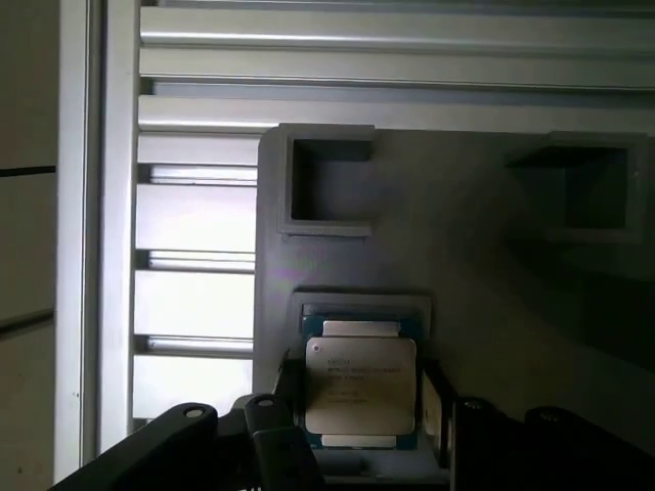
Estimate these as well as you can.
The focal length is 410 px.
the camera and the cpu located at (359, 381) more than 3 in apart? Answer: yes
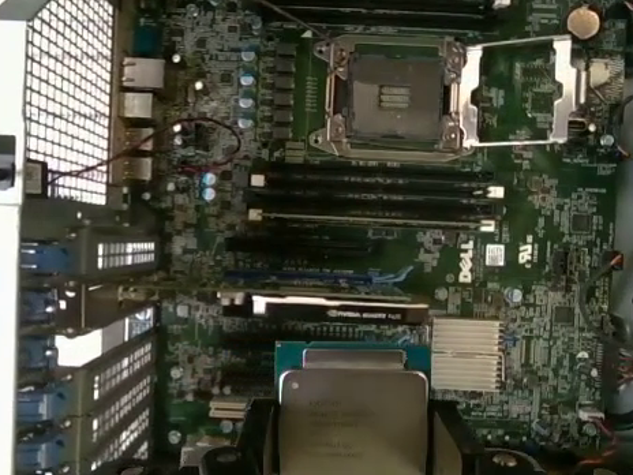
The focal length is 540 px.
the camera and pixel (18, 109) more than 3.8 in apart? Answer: yes
